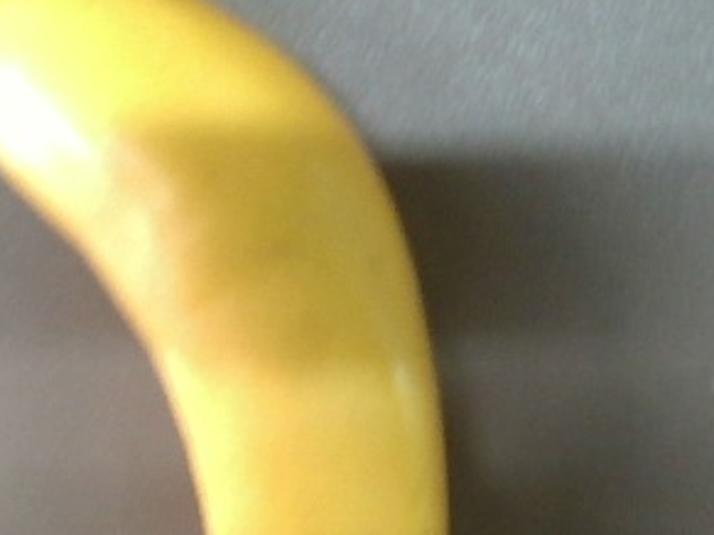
- what depth is the point at (77, 92) at
- It's roughly 4.7 in from the lens.
- Can you tell how far the point at (300, 472) is from the camera?
- Roughly 4.7 in.
- How far apart are the point at (617, 396) and the point at (1, 23) in real space, point to point?
- About 3.9 in apart.
